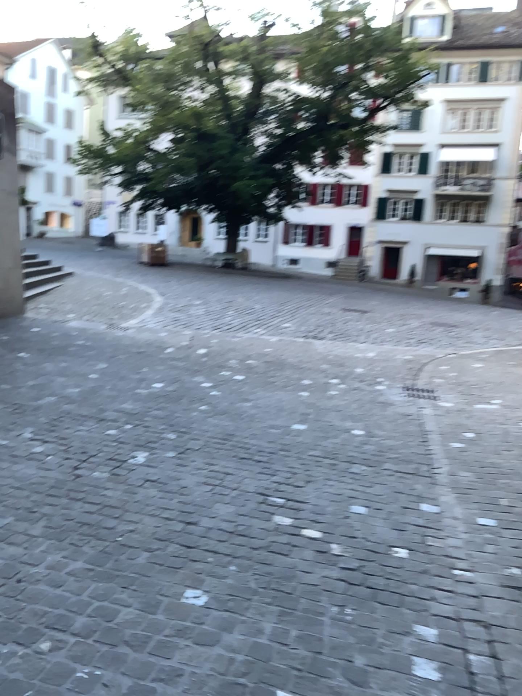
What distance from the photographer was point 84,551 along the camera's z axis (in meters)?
2.54

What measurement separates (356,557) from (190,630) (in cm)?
95

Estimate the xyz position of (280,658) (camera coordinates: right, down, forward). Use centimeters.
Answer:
(7, 107, 197)

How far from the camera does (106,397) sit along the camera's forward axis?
4848 mm

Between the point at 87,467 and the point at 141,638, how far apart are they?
1.58m

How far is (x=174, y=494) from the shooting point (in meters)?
3.19

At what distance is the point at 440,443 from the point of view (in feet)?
15.0

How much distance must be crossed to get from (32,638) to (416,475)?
2602 millimetres

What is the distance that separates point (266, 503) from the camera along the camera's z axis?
3209 millimetres

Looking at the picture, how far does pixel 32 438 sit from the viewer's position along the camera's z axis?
12.7 feet

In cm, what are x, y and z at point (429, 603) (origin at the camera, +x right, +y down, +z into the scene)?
(70, 109, 242)

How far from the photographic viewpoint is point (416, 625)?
7.43ft

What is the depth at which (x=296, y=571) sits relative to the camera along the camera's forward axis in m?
2.56

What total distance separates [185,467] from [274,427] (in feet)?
3.55

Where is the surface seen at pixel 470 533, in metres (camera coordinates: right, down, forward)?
(1.11, 1.02, 3.10)

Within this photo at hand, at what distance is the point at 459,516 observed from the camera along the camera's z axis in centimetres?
329

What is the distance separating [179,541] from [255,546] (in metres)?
0.35
